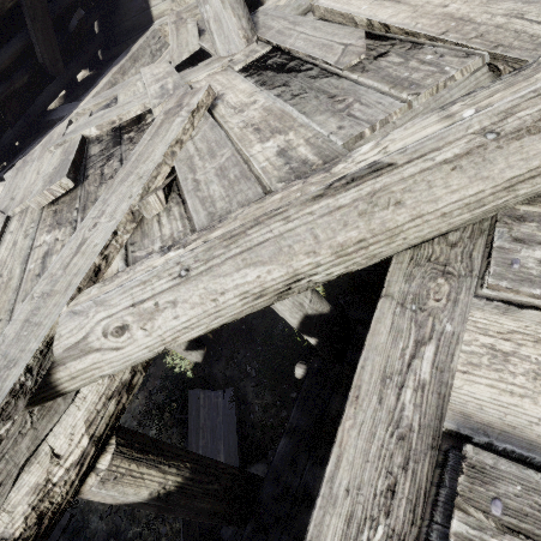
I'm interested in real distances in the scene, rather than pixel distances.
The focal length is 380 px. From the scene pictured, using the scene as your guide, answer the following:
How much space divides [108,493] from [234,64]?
12.0 feet

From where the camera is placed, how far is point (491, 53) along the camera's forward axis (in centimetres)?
179

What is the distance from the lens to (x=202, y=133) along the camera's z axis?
2.51 meters

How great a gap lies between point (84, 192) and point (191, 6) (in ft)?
17.7

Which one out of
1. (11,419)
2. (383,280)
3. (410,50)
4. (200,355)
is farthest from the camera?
(200,355)

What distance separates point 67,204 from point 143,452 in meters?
2.08

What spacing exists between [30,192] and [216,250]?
2.85 meters

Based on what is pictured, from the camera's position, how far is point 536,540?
85 centimetres

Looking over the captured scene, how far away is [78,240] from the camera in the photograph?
2168 millimetres

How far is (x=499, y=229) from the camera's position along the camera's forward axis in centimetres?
140

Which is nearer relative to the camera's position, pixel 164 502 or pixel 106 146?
pixel 164 502

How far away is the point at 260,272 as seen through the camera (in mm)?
1480

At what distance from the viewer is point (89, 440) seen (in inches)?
106

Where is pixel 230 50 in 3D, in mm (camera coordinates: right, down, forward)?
(-372, -2036, 3550)

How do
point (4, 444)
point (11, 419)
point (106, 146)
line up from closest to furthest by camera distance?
1. point (11, 419)
2. point (4, 444)
3. point (106, 146)

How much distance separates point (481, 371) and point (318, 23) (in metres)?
3.03

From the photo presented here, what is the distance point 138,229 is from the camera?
7.10ft

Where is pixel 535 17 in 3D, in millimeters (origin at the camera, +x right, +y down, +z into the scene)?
(1213, -1161, 1786)

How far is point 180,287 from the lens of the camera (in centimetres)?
156

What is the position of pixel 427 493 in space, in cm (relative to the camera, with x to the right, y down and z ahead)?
(44, 62, 109)

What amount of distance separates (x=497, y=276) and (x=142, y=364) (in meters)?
2.59

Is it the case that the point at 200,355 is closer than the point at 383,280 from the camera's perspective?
No
